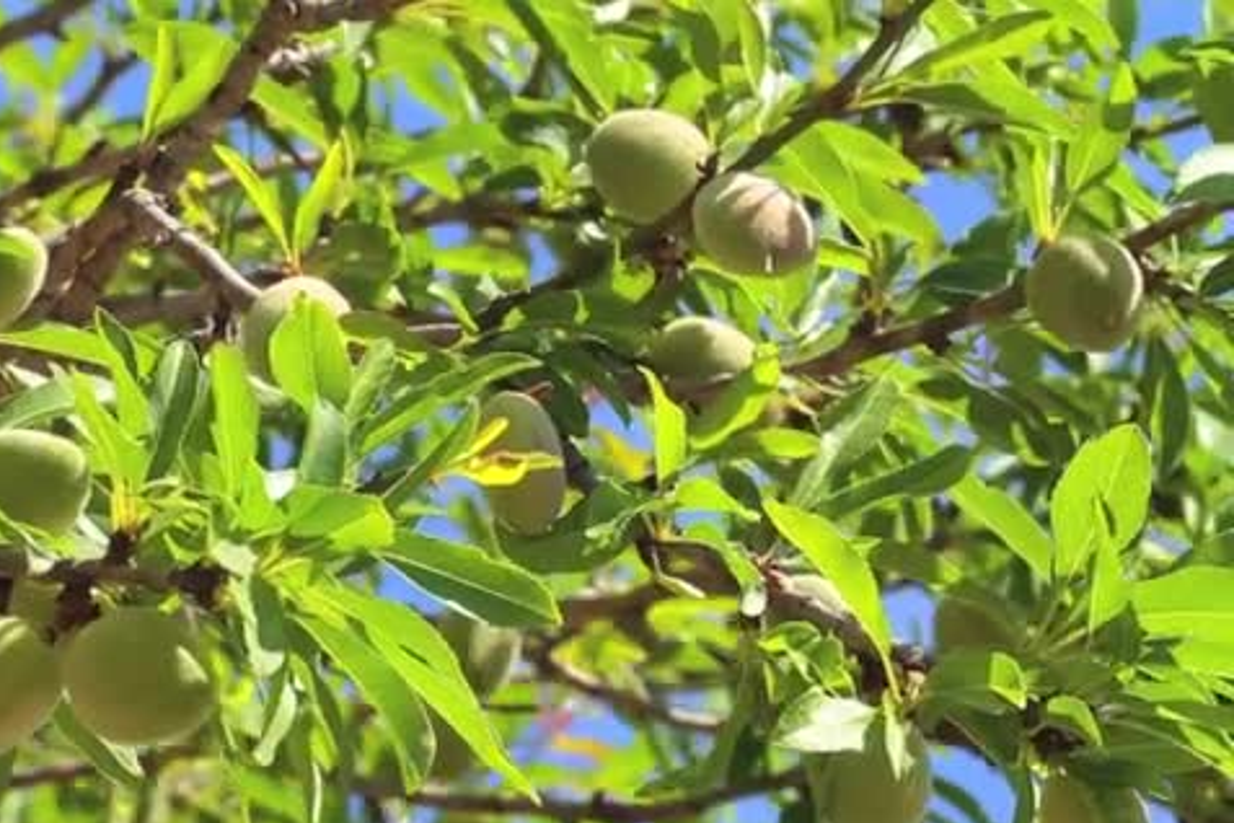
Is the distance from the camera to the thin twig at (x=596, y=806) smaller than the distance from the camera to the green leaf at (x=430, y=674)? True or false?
false
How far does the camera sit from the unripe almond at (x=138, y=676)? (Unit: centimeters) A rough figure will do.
85 centimeters
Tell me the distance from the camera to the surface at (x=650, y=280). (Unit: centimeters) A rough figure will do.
109 centimeters
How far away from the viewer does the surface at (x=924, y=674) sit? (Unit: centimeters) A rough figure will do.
94 centimeters
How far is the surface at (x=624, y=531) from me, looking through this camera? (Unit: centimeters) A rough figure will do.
95 centimeters
